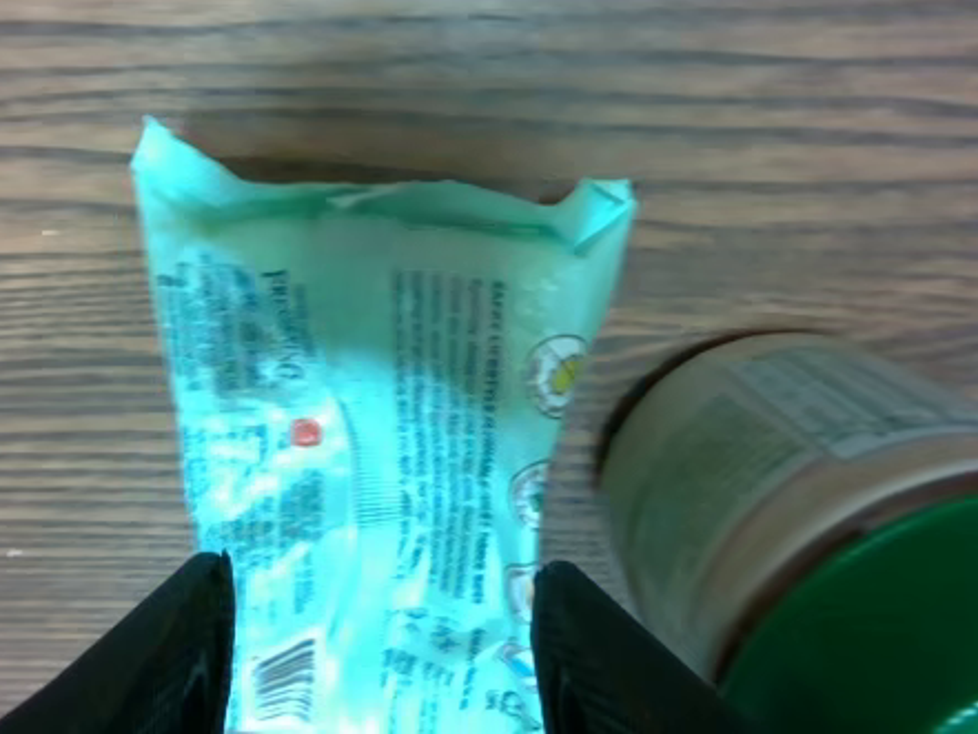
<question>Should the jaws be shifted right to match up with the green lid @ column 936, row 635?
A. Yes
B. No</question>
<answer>A</answer>
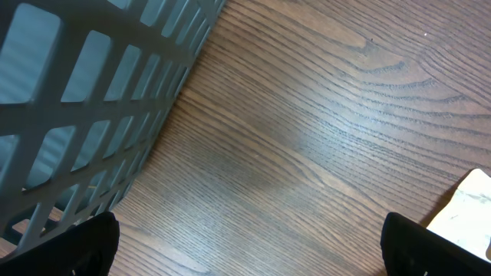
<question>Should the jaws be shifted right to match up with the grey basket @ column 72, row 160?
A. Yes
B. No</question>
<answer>B</answer>
